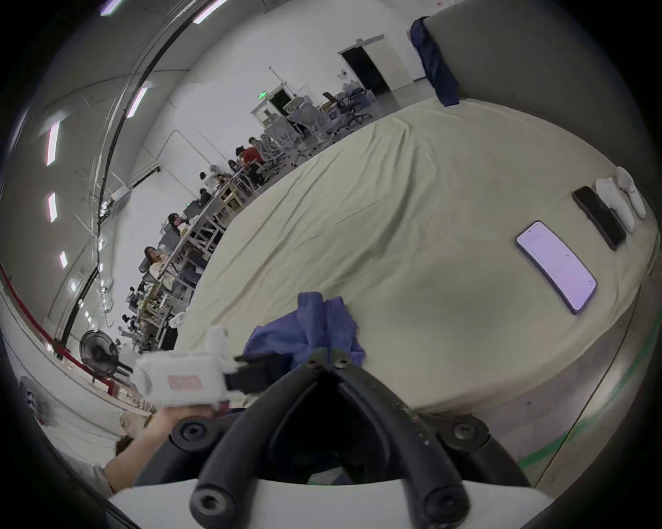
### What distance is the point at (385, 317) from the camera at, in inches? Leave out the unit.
12.1

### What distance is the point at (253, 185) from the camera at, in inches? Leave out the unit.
186.9

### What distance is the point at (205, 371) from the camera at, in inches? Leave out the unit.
6.3

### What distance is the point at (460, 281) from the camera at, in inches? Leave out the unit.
10.3

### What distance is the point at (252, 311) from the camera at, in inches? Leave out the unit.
21.2

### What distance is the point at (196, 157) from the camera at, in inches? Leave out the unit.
236.0

